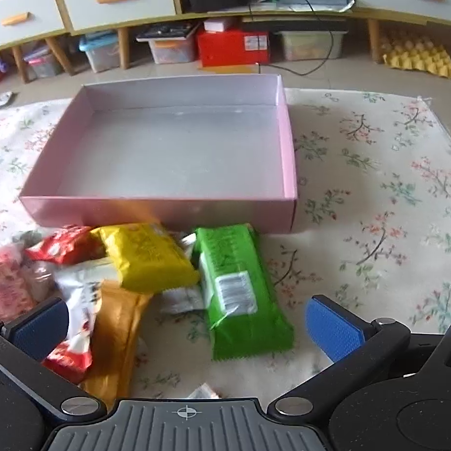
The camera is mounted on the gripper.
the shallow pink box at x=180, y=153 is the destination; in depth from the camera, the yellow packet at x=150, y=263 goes farther
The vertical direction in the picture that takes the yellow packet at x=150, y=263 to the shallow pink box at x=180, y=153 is up.
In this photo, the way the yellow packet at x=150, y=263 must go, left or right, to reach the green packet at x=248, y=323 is right.
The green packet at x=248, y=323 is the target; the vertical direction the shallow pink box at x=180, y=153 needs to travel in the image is down.
